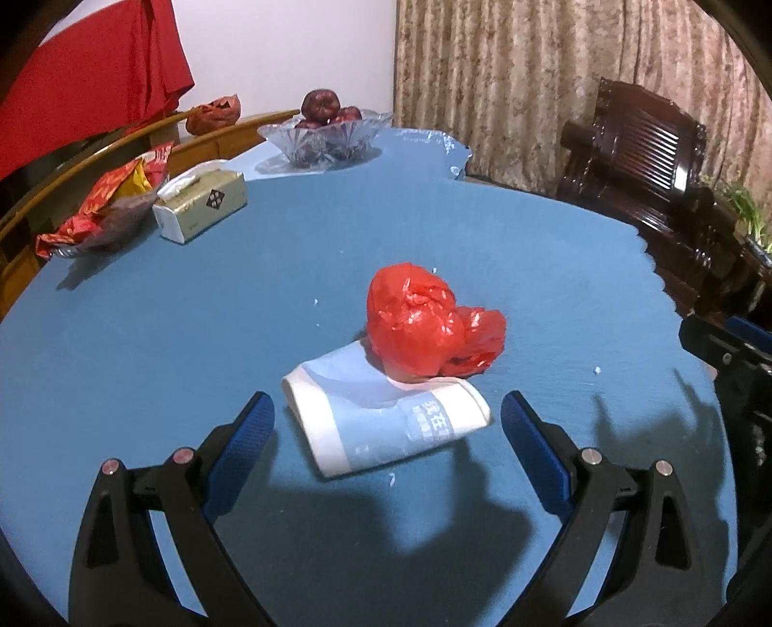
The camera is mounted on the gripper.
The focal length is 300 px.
To end up at the red plastic bag at <419, 332>, does the tissue box at <197, 199> have to move farther from the camera or closer to it?
[A] farther
[B] closer
Answer:
B
To reach the tissue box at <197, 199>, which way would the red plastic bag at <419, 332> need to slide across the image, right or left?
[A] right
[B] left
Answer:
B
Is the red plastic bag at <419, 332> narrow enough to go between the gripper's fingers at their full opening of 0.02 metres?
[A] No
[B] Yes
Answer:
A
Does the red plastic bag at <419, 332> need to move down or up in the image so that it reaches the tissue box at <197, 199>?
[A] up
[B] down
Answer:
A
